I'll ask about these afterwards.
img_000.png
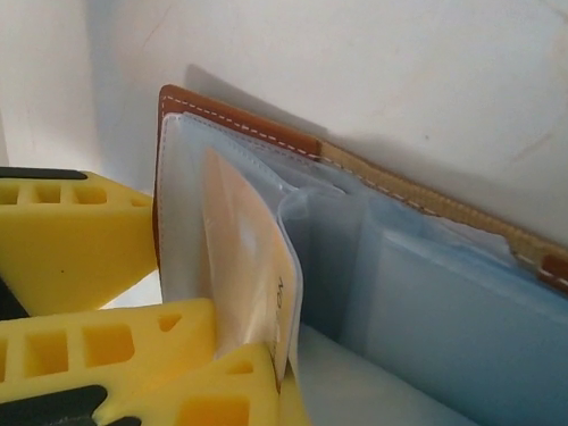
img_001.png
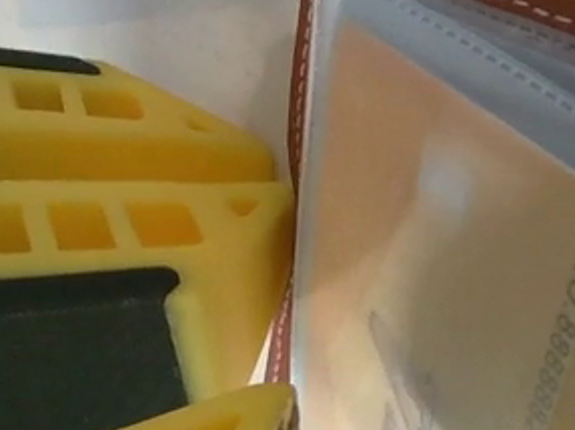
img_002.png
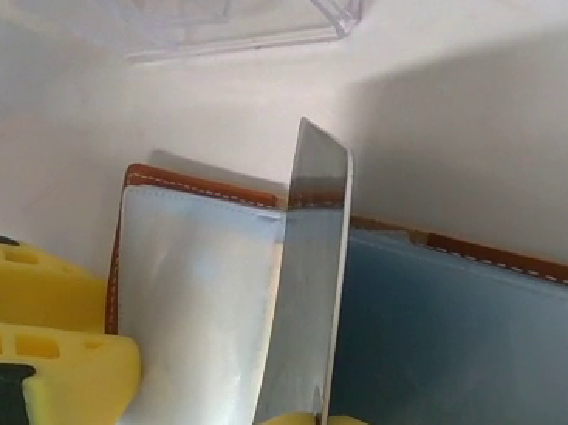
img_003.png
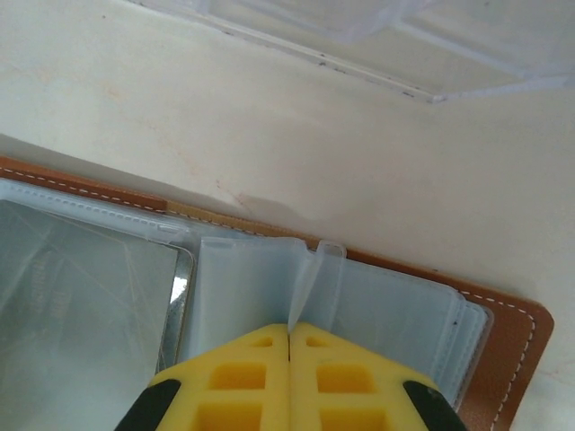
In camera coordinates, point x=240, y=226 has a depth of 9.5 centimetres.
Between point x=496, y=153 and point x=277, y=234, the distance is 5.8 centimetres.
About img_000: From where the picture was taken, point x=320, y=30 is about 8.3 centimetres away.
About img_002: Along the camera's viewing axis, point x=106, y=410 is 15.3 centimetres out.
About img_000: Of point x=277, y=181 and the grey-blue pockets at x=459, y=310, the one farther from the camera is point x=277, y=181.
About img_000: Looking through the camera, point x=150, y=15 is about 14.0 centimetres away.
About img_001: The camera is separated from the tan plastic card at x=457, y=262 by 8.6 centimetres.
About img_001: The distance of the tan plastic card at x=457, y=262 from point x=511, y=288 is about 0.9 centimetres.
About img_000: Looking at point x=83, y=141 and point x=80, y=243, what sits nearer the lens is point x=80, y=243.
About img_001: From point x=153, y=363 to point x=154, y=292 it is 1.1 centimetres.
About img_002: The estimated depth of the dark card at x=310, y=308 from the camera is 9.8 centimetres.
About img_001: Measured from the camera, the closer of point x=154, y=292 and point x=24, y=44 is point x=154, y=292.
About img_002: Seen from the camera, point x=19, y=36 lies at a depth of 26.5 centimetres.
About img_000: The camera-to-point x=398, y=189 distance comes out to 7.3 centimetres.
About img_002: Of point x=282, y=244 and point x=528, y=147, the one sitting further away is point x=282, y=244.
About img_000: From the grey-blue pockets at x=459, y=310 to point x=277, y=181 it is 4.0 centimetres.
